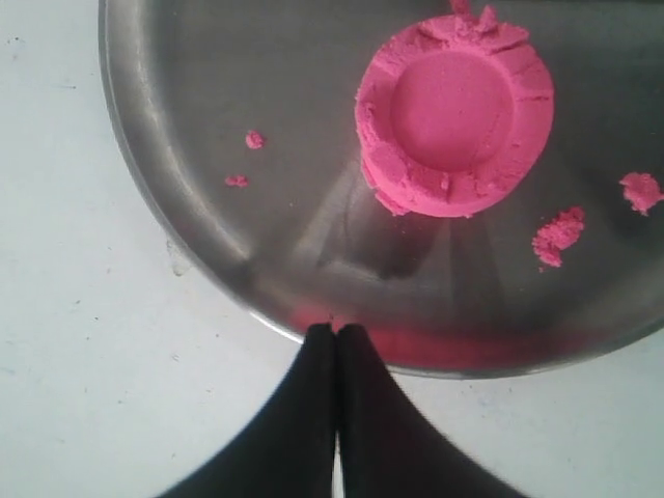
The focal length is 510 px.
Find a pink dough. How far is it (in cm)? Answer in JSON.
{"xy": [454, 104], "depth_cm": 16.4}
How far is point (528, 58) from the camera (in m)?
0.16
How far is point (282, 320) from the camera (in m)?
0.19
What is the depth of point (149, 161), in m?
0.20
